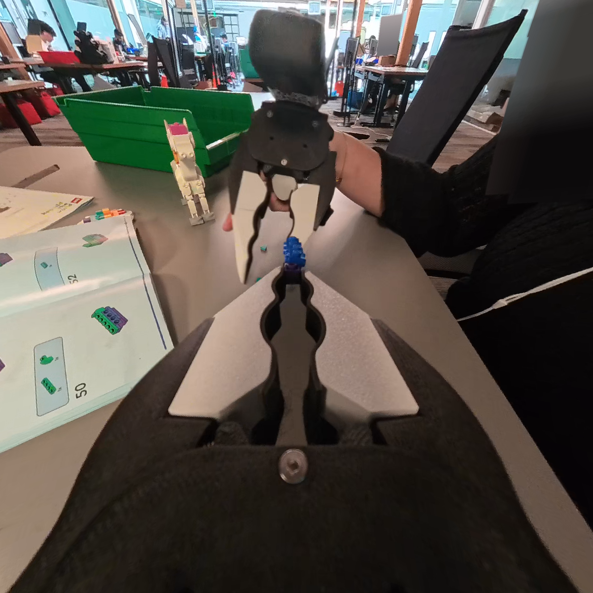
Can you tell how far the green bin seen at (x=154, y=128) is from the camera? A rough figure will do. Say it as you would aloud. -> Forty-one centimetres.
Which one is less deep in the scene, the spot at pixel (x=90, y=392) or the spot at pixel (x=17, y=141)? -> The spot at pixel (x=90, y=392).
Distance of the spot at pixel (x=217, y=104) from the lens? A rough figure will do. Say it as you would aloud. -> Fifty-four centimetres.
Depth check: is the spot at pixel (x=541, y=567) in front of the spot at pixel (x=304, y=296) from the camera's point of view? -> Yes.
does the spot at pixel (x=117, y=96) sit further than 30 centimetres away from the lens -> Yes.
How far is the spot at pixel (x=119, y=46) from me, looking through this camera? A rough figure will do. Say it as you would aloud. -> Three hundred sixty-four centimetres.
